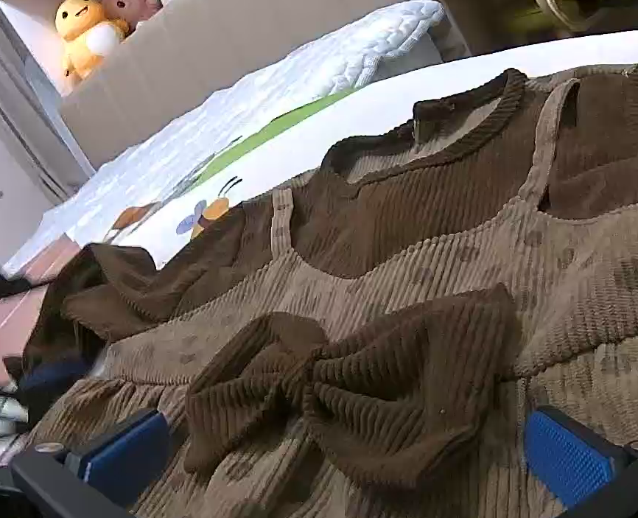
How far off is the dark brown bow at 359,374 from the surface at 250,89? Tell me briefly.
The distance from the surface at 250,89 to the dark brown bow at 359,374 is 46.0 in.
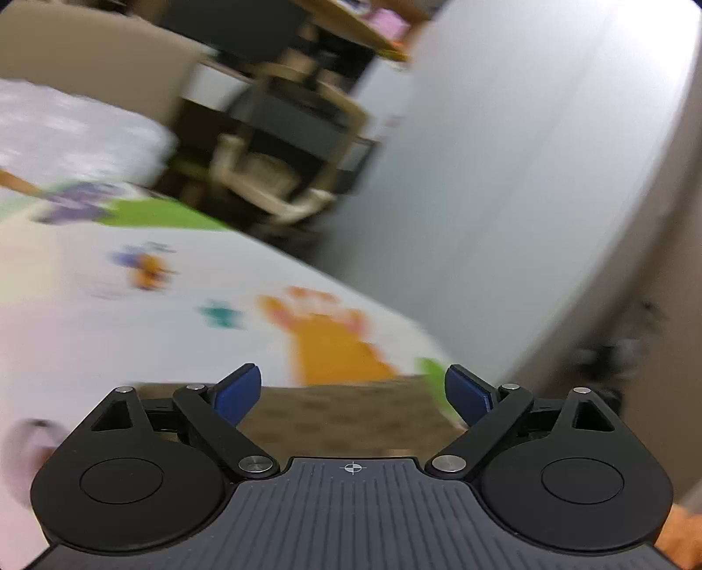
How far off is the brown patterned garment at 342,417 from the surface at 418,56? Tell me briefly.
The distance from the surface at 418,56 to the brown patterned garment at 342,417 is 71.9 in.
